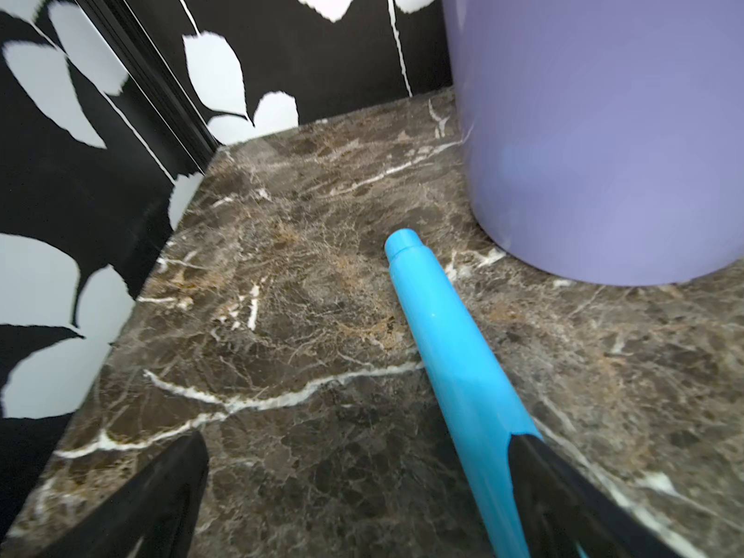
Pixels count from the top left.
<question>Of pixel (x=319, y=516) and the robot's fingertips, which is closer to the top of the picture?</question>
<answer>the robot's fingertips</answer>
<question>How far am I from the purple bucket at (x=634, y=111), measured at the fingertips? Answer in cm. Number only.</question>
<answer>14.2</answer>
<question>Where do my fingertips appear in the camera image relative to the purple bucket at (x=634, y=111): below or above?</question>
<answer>below</answer>
